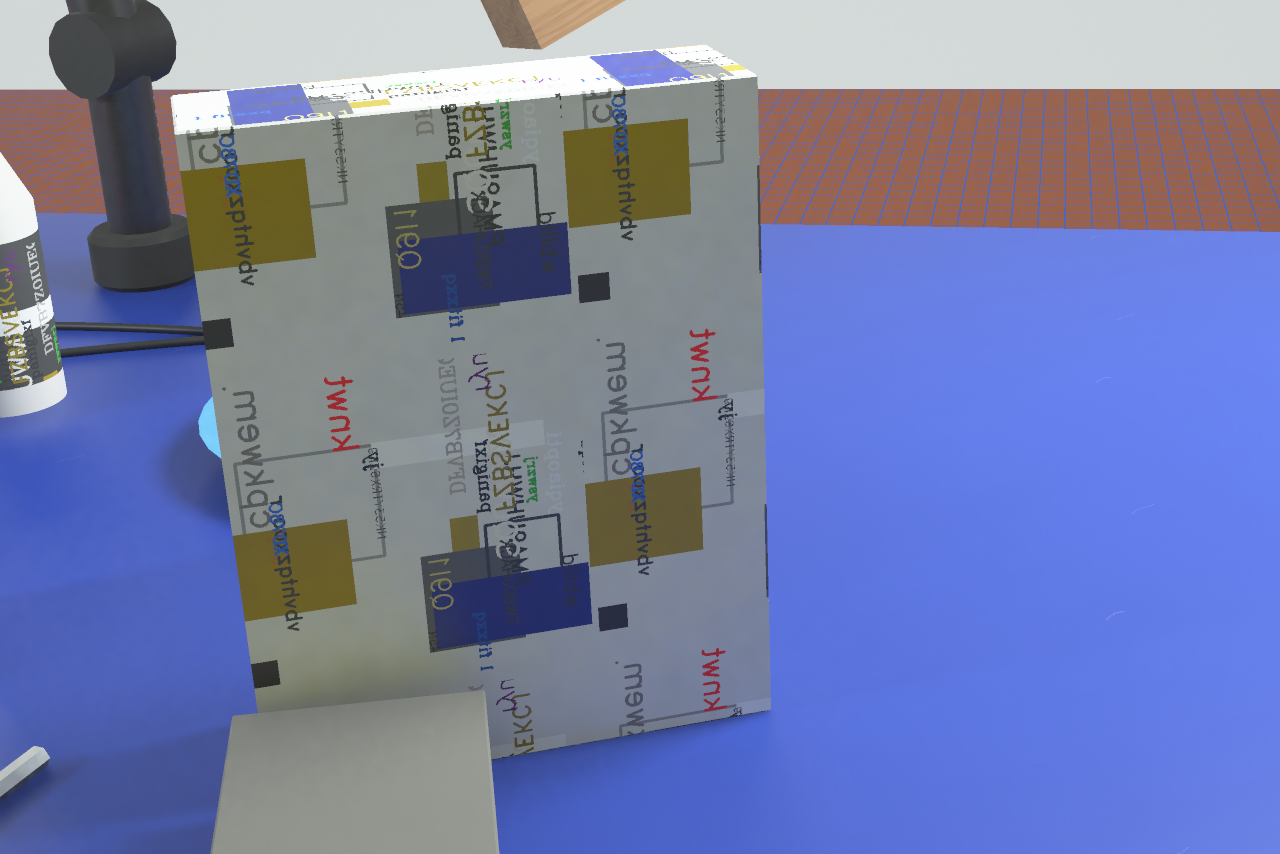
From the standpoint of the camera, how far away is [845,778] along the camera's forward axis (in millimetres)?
621

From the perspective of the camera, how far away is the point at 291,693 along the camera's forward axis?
612 millimetres

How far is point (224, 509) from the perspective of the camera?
84.9cm

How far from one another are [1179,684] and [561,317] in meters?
0.268

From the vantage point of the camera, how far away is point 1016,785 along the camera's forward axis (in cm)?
61.3

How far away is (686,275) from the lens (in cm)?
59.4

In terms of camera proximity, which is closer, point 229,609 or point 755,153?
point 755,153

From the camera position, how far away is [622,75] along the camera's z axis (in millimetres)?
583

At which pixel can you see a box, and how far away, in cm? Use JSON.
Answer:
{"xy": [493, 387], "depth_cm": 59.1}

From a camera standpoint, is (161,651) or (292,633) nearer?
(292,633)

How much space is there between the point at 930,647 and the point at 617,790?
148 millimetres

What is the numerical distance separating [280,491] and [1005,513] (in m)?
0.354

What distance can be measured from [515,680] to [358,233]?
0.168 meters

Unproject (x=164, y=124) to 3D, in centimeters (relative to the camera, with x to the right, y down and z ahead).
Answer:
(-130.9, -83.3, 505.7)

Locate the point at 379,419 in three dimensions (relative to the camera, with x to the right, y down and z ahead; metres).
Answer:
(-0.083, -0.002, 0.585)

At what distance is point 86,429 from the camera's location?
0.951 meters

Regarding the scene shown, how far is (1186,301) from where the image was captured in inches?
41.64

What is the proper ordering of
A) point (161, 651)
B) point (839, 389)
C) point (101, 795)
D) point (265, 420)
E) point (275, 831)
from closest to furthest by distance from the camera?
point (275, 831), point (265, 420), point (101, 795), point (161, 651), point (839, 389)
